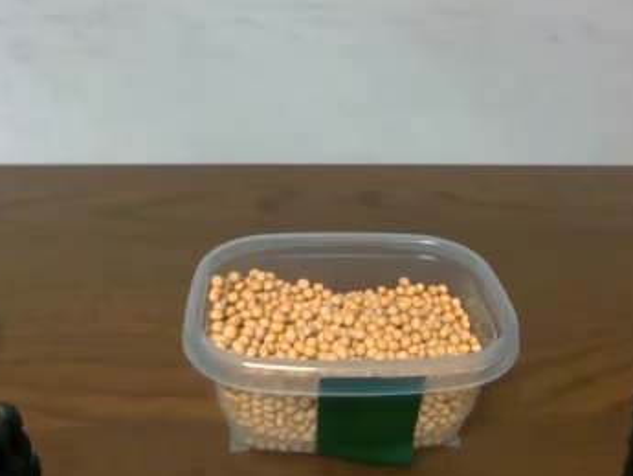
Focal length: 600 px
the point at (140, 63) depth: 565 millimeters.
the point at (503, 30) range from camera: 579 millimeters.
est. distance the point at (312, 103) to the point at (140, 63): 168 millimeters.
